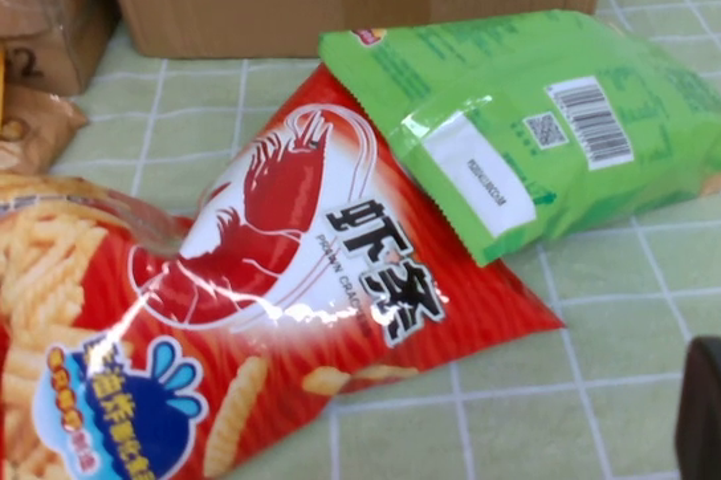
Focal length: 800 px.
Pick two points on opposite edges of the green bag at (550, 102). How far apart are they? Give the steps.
Real span ≈ 9.6 cm
Opposite edges: (524, 15), (588, 227)
Span in the image = √((588 − 524)² + (227 − 15)²) = 221 px
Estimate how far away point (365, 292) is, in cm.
27.7
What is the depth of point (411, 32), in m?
0.338
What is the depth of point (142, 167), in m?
0.411
